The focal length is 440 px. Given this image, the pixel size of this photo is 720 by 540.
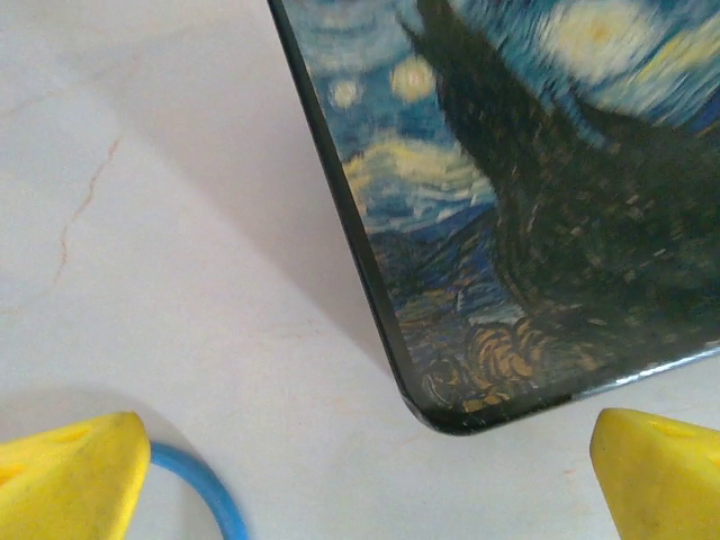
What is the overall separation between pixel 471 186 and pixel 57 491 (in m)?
0.108

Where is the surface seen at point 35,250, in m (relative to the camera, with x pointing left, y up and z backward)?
(0.191, 0.011, -0.256)

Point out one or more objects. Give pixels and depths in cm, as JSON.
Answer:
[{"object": "dark blue painted tin", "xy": [540, 225], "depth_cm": 11.1}]

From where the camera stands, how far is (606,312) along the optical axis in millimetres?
101

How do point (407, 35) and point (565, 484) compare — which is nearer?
point (407, 35)

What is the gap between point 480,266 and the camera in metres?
0.112

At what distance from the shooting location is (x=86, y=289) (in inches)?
9.41

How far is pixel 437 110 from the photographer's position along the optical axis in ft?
0.418

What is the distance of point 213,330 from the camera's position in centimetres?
21.4

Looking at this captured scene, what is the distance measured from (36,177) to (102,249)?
84mm

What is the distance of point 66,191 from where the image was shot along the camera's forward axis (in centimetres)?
26.8

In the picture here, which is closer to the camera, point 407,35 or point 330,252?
point 407,35

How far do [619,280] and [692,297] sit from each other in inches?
0.59

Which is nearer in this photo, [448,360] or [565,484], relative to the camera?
[448,360]

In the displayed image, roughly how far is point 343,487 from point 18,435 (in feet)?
0.546

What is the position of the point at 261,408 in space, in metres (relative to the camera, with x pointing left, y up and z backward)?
(0.044, -0.062, -0.196)

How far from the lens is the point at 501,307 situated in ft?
0.352

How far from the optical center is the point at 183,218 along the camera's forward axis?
242 mm
